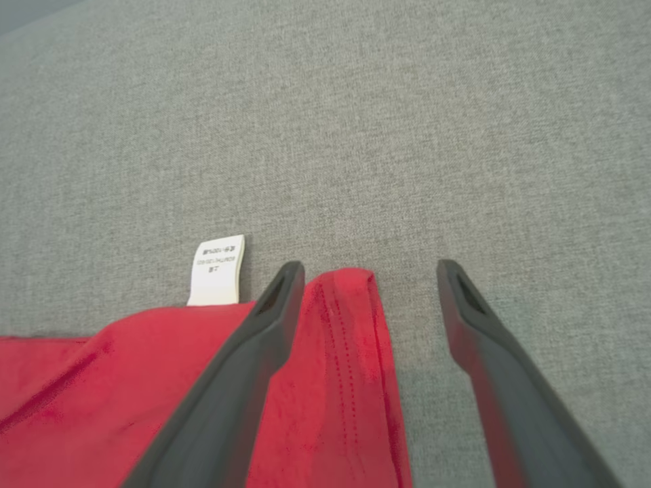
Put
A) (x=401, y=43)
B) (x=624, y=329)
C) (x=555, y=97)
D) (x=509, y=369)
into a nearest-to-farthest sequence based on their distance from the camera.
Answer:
(x=509, y=369), (x=624, y=329), (x=555, y=97), (x=401, y=43)

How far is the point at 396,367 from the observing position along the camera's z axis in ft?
0.44

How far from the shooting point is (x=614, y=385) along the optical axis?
0.12 meters

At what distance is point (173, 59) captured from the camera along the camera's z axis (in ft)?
0.66

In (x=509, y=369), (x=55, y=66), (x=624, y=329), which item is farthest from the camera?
(x=55, y=66)

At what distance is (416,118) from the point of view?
0.15 m

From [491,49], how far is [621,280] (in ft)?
0.39

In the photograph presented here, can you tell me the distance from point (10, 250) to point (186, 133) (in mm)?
123

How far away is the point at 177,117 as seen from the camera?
18.8 centimetres

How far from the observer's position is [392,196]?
149 mm

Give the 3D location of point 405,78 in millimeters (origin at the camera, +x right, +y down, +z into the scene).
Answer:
(39, -81, 159)

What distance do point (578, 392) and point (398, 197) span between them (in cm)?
10.6

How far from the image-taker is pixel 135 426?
0.472 ft

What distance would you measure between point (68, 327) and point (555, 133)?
253mm

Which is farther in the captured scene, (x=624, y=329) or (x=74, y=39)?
(x=74, y=39)

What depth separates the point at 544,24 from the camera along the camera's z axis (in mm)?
149

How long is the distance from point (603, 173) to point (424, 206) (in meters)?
0.08

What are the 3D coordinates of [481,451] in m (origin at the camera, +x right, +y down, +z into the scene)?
(0.061, 0.081, 0.124)

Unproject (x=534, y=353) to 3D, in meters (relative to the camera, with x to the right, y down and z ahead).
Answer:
(0.083, 0.043, 0.124)

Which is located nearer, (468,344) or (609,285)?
(468,344)

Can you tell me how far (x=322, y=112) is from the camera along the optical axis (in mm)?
166

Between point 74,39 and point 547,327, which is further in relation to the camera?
point 74,39

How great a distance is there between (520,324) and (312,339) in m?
0.08
